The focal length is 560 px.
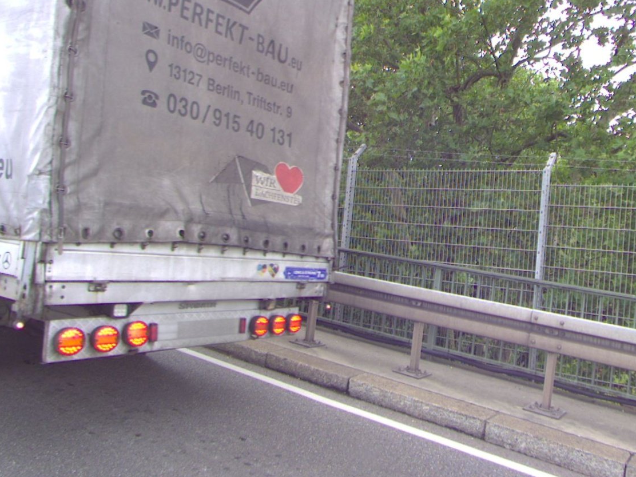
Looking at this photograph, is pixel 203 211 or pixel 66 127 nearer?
pixel 66 127

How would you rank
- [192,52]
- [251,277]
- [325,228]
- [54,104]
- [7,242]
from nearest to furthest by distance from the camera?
[54,104], [7,242], [192,52], [251,277], [325,228]

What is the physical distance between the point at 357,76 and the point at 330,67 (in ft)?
0.90

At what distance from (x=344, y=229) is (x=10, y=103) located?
2318 mm

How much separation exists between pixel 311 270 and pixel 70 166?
186 cm

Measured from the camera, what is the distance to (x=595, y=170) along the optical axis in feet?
22.0

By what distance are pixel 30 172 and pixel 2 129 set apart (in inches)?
15.1

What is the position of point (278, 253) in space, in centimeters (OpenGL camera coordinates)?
(-26, -10, -410)

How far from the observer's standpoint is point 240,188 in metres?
3.90

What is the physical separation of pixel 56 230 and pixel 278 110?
68.4 inches

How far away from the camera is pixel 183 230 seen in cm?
345

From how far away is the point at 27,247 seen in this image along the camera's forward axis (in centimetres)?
305

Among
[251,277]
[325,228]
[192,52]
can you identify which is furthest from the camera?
[325,228]

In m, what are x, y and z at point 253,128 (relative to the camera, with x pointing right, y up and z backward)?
(-0.43, 0.72, -3.97)

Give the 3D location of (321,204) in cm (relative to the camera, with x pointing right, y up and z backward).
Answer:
(4, 25, -443)

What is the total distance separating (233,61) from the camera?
378cm

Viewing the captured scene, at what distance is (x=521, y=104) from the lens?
22.7ft

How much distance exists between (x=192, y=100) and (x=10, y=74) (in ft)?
2.91

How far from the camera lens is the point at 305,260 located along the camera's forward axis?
432 cm

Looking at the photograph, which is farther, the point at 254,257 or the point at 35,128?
the point at 254,257

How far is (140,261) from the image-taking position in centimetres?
326

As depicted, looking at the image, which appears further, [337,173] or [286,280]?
[337,173]

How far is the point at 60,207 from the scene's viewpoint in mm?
2916
